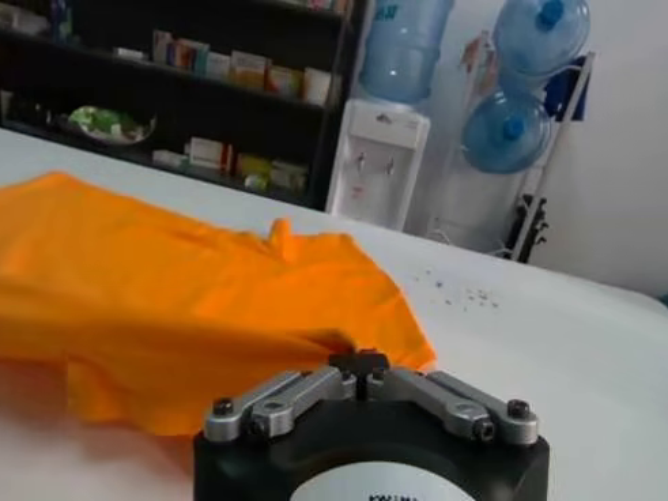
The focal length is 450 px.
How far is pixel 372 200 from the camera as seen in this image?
165.3cm

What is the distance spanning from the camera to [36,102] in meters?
2.009

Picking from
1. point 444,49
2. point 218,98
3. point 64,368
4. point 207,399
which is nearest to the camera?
point 207,399

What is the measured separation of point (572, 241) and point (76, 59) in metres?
2.305

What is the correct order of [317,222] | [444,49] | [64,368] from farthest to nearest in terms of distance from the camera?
[444,49]
[317,222]
[64,368]

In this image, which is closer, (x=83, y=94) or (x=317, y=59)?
(x=317, y=59)

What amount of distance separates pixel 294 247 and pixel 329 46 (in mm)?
1473

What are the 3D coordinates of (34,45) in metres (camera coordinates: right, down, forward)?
(-1.344, -0.918, 2.015)

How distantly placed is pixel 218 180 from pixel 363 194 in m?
0.612

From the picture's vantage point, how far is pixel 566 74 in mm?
1411

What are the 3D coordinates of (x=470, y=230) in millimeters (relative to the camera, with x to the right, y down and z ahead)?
(589, -85, 1953)

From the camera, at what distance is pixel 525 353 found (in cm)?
46.0

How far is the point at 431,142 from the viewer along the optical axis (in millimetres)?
1820

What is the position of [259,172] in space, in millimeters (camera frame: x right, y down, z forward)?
(-319, -332, 1922)

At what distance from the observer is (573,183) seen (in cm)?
181.5

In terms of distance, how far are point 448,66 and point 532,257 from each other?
88.5 cm

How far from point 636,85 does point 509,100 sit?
0.559 metres

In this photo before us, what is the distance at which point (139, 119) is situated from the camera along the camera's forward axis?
2049 mm

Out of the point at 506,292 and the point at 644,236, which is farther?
the point at 644,236

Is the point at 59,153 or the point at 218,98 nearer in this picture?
the point at 59,153

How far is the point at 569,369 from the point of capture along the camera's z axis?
0.450 meters

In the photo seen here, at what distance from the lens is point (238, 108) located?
193.9 cm

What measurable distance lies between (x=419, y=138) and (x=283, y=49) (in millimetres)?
742
